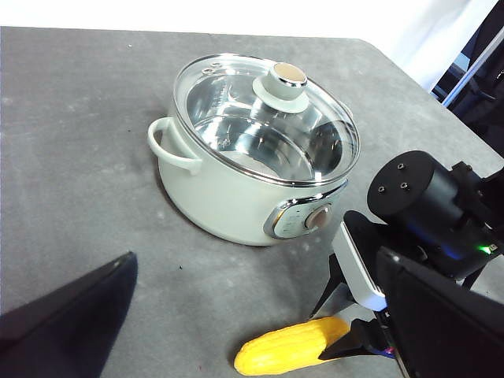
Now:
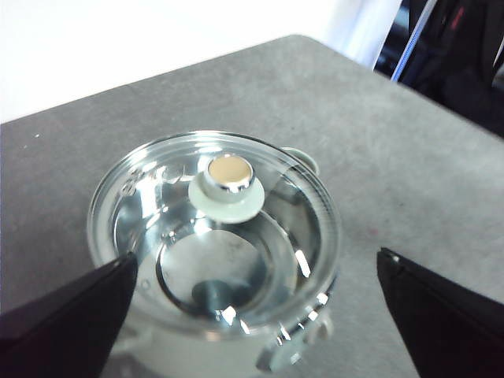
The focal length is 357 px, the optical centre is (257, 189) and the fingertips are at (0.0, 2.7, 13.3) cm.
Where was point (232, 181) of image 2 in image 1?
[289, 79]
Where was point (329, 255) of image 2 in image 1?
[344, 166]
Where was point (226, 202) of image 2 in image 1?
[278, 97]
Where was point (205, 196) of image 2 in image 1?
[264, 90]
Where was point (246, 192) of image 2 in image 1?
[296, 93]
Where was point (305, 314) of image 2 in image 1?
[315, 192]
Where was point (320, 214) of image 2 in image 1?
[344, 144]
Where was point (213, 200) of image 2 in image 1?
[270, 93]
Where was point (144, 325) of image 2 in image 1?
[199, 150]
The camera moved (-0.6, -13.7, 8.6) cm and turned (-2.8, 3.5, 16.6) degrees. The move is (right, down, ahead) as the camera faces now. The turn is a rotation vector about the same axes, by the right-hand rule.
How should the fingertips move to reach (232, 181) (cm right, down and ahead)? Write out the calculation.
In image 1: (289, 79)
Lens distortion: small
Without the rotation = (289, 79) rotated by (2.8, -3.5, -16.6) degrees = (232, 58)
Shift in y = 58 − 181 = -123 px
Pixels from centre = 58 − 189 = -131 px
Depth = (focal length × move down − pixels from centre × move ahead) / shift = (357 × (-13.7) − (-131) × 8.6) / (-123) = (-4890.9 − (-1126.6)) / (-123) = -3764.3 / (-123) = 30.6 cm
Right of the camera = (x − centre x) × depth / focal length = (232 − 257) × 30.6 / 357 = -2.1 cm
Down from the camera = (y − centre y) × depth / focal length = (181 − 189) × 30.6 / 357 = -0.7 cm
Offset = (right, down, depth) − fingertips = (-2.1, -0.7, 30.6) − (0.0, 2.7, 13.3) = (-2.1, -3.4, 17.3) cm
If I closed now, would that point be between the fingertips? no
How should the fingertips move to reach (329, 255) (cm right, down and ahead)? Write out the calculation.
In image 1: (344, 166)
Lens distortion: small
Without the rotation = (344, 166) rotated by (2.8, -3.5, -16.6) degrees = (309, 128)
Shift in y = 128 − 255 = -127 px
Pixels from centre = 128 − 189 = -61 px
Depth = (focal length × move down − pixels from centre × move ahead) / shift = (357 × (-13.7) − (-61) × 8.6) / (-127) = (-4890.9 − (-524.6)) / (-127) = -4366.3 / (-127) = 34.4 cm
Right of the camera = (x − centre x) × depth / focal length = (329 − 257) × 34.4 / 357 = 6.9 cm
Down from the camera = (y − centre y) × depth / focal length = (255 − 189) × 34.4 / 357 = 6.4 cm
Offset = (right, down, depth) − fingertips = (6.9, 6.4, 34.4) − (0.0, 2.7, 13.3) = (6.9, 3.7, 21.1) cm
If I closed now, would that point be between the fingertips? no
